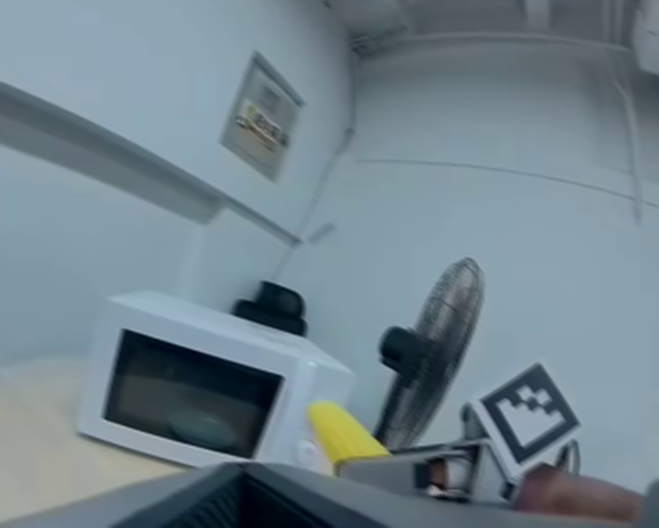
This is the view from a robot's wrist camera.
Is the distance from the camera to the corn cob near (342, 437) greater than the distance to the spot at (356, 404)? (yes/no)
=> No.
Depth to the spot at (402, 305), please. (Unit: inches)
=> 66.2 inches.
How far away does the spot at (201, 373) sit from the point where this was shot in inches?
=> 16.2 inches.
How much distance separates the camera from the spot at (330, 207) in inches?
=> 79.8 inches.
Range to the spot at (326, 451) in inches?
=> 9.7 inches.
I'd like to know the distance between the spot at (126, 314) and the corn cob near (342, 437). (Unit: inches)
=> 13.8 inches.
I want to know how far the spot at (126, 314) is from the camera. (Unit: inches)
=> 14.5 inches.
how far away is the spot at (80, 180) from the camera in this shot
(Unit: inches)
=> 35.5 inches.
